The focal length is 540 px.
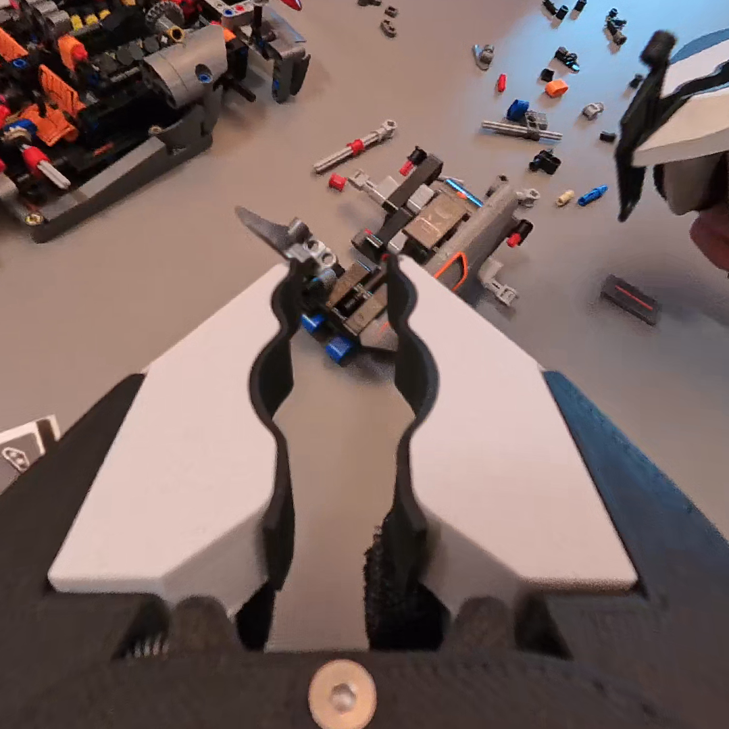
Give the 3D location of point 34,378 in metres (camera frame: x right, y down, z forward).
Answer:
(-0.127, 0.004, 0.206)

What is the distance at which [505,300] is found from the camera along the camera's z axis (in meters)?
0.26

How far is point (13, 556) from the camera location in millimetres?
66

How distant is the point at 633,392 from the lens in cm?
27.8

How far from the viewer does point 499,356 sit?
9.9cm

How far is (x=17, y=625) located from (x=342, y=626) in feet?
0.51

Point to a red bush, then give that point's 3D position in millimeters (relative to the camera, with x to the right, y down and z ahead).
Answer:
[353, 148], at (-6, -122, 293)

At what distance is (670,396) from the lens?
282 millimetres

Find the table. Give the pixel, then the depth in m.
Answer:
[118, 338], 0.221 m

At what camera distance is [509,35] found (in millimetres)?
392

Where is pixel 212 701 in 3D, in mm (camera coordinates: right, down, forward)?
(-14, 30, 51)

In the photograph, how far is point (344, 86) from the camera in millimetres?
323

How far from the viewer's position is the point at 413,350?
0.10 m
